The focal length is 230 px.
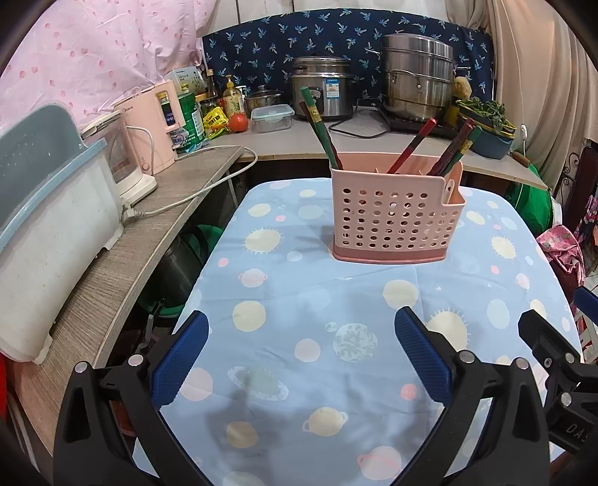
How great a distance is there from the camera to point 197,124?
2.124 ft

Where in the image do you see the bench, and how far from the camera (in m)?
(284,298), 0.301 m

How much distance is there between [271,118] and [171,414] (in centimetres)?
80.4

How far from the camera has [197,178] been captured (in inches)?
18.13

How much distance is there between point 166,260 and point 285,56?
100.5cm

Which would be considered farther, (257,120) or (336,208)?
(257,120)

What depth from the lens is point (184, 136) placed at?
628 millimetres

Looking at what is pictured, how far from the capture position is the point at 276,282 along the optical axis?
322 millimetres

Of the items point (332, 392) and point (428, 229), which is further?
point (428, 229)

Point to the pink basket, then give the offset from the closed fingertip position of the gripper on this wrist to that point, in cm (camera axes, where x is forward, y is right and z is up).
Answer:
[395, 220], offset (14.3, 12.2, 6.2)

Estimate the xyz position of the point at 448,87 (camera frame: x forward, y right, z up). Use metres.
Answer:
(0.527, 0.509, 0.530)

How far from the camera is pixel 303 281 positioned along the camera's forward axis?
32.0cm

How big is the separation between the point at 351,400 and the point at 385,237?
21.0cm

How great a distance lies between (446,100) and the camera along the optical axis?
22.37 inches

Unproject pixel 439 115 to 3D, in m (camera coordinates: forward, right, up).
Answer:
(0.609, 0.493, 0.448)

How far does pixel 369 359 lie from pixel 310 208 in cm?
29.7

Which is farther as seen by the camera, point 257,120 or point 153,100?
point 257,120

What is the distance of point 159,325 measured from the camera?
1.592 feet

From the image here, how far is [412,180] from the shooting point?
22.9cm
